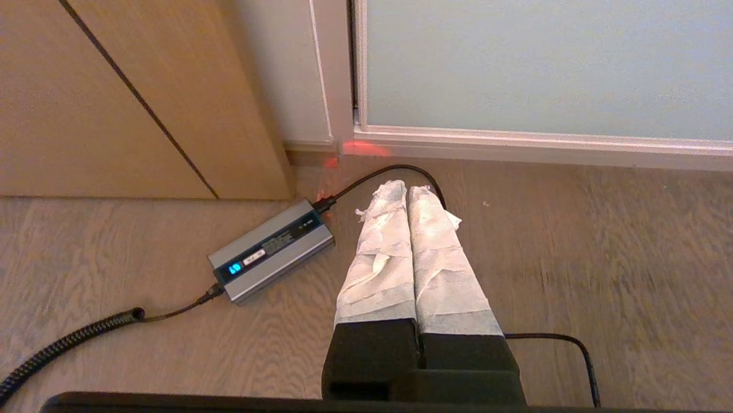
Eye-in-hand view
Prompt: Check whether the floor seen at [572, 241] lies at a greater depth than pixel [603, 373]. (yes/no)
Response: yes

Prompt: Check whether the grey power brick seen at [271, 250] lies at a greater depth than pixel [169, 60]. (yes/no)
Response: yes

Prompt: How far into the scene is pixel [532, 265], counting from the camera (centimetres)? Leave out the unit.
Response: 74.3

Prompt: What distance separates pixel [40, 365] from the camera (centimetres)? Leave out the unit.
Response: 65.6

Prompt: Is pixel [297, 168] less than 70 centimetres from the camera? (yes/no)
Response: no

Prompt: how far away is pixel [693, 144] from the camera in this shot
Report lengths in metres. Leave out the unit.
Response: 0.782

